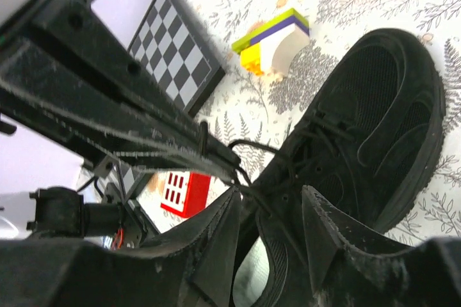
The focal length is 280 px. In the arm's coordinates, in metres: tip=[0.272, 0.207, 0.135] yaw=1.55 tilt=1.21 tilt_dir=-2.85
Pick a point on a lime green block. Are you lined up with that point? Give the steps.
Lime green block: at (242, 44)
Going straight down, the gripper lands at: (364, 201)
Offset right in the image ~ -0.124 m
Offset up in the image ~ 0.195 m
Image right, in the arm's axes = (cos(yaw), sin(yaw)) = (cos(1.55), sin(1.55)) = (0.021, 1.000)
Image up, in the arm's axes = (-sin(yaw), cos(yaw)) = (-1.000, 0.021)
Move = offset right * image right + offset up * image up = -0.124 * (0.021, 1.000) + 0.195 * (-1.000, 0.021) = (-0.198, -0.120) m
Goal = tip + move = (0.272, 0.207) + (-0.198, -0.120) = (0.074, 0.087) m
Length of the move = sqrt((-0.198)**2 + (-0.120)**2) = 0.232 m
Lined up (within 0.02 m)? 0.232 >= 0.02, so no
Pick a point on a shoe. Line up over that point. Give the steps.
Shoe: at (358, 151)
Going straight down, the gripper lands at: (364, 201)
Offset right in the image ~ 0.025 m (measured parallel to the ground, though from here the point appears left of the landing spot)
Offset up in the image ~ 0.030 m
Image right, in the arm's axes = (cos(yaw), sin(yaw)) = (cos(1.55), sin(1.55)) = (0.021, 1.000)
Image up, in the arm's axes = (-sin(yaw), cos(yaw)) = (-1.000, 0.021)
Move = offset right * image right + offset up * image up = 0.025 * (0.021, 1.000) + 0.030 * (-1.000, 0.021) = (-0.029, 0.026) m
Goal = tip + move = (0.272, 0.207) + (-0.029, 0.026) = (0.243, 0.233) m
Length of the move = sqrt((-0.029)**2 + 0.026**2) = 0.039 m
Lined up before moving (within 0.02 m)? 0.039 >= 0.02, so no
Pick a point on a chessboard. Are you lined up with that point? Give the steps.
Chessboard: at (172, 51)
Going straight down, the gripper lands at: (364, 201)
Offset right in the image ~ -0.305 m
Offset up in the image ~ 0.266 m
Image right, in the arm's axes = (cos(yaw), sin(yaw)) = (cos(1.55), sin(1.55)) = (0.021, 1.000)
Image up, in the arm's axes = (-sin(yaw), cos(yaw)) = (-1.000, 0.021)
Move = offset right * image right + offset up * image up = -0.305 * (0.021, 1.000) + 0.266 * (-1.000, 0.021) = (-0.272, -0.299) m
Goal = tip + move = (0.272, 0.207) + (-0.272, -0.299) = (0.000, -0.092) m
Length of the move = sqrt((-0.272)**2 + (-0.299)**2) = 0.404 m
Lined up (within 0.02 m)? 0.404 >= 0.02, so no
